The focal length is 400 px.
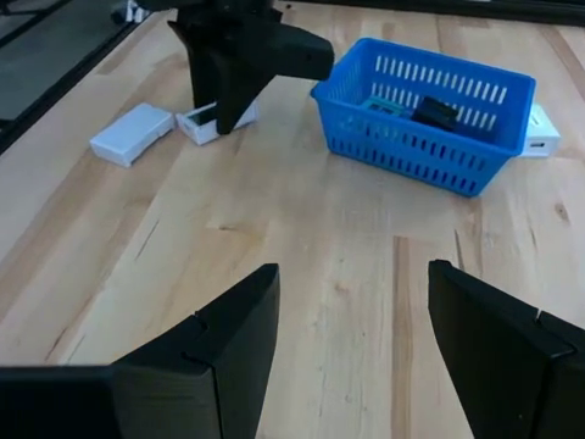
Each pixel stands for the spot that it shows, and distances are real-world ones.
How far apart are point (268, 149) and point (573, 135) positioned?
28.2cm

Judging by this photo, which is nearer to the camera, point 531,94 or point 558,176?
point 531,94

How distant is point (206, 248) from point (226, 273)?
2.6 centimetres

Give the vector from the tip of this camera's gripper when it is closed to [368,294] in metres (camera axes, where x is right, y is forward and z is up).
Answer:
(0.028, 0.137, -0.029)

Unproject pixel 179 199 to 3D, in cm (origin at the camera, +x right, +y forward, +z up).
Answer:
(-8.3, 30.2, 1.5)

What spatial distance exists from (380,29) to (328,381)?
0.442 m

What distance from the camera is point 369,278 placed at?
25.2cm

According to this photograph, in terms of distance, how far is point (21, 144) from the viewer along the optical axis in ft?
1.143

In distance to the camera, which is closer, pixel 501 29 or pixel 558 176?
pixel 558 176

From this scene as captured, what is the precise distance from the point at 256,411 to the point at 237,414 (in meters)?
0.015

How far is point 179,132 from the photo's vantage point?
0.357 meters

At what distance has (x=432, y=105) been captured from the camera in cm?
33.8

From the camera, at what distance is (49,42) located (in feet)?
7.133

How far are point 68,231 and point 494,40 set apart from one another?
50.3 centimetres

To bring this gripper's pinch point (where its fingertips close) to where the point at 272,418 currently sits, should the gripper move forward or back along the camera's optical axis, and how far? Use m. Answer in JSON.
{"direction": "forward", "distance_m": 0.094}

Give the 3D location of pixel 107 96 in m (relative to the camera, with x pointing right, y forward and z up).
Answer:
(-0.177, 0.395, 0.118)

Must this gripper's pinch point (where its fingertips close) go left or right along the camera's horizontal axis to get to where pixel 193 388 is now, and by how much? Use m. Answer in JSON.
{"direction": "left", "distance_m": 0.033}

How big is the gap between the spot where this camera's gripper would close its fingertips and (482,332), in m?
0.038

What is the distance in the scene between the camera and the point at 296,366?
218 mm

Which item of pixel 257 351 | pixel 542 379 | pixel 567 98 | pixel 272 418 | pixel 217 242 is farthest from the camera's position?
pixel 567 98

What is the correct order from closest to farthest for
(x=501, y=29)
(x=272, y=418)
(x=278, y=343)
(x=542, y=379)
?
(x=542, y=379) < (x=272, y=418) < (x=278, y=343) < (x=501, y=29)

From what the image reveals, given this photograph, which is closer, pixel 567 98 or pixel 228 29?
pixel 228 29

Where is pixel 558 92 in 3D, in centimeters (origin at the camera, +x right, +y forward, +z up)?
(28.2, 39.4, 13.5)

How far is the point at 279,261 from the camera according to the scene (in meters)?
0.263

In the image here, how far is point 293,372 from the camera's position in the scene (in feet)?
0.709

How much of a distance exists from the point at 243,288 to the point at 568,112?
1.370ft

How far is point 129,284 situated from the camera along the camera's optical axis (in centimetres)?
25.6
